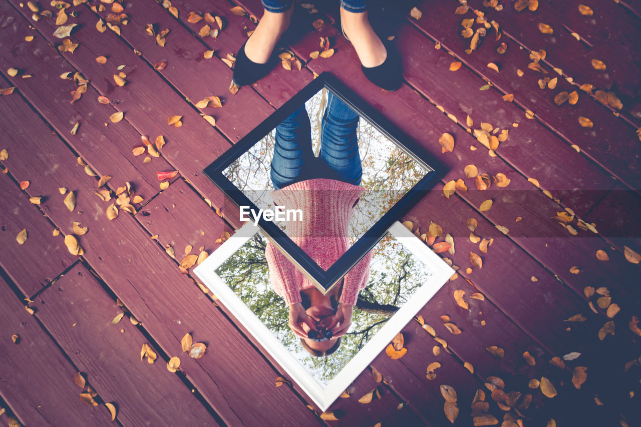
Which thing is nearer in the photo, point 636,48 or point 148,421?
point 148,421

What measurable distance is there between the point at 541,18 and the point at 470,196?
80cm

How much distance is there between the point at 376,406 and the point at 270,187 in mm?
795

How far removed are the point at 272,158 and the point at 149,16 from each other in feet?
2.74

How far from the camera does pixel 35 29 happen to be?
1426mm

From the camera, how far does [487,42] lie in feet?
4.47

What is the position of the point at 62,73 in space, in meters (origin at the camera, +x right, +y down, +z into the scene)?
(-1.02, -0.55, 1.38)

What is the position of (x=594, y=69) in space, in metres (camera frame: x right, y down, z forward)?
(1.05, -0.55, 1.33)

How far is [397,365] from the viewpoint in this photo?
1.14m

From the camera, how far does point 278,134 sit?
48.9 inches

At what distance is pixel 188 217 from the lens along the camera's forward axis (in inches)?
49.0

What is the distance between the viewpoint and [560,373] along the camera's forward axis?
111 cm

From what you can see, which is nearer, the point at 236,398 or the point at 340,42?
the point at 236,398

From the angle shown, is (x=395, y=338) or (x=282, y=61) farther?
(x=282, y=61)

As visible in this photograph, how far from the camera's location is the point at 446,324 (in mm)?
1155

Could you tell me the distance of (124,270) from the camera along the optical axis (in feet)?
4.00

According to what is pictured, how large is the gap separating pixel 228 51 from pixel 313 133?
0.52 metres

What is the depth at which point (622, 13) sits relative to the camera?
1369 millimetres

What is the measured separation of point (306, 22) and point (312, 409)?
1424 mm

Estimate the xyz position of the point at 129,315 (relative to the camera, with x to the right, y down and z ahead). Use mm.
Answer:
(-657, 352, 1196)

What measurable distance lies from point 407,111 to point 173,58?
0.94 meters
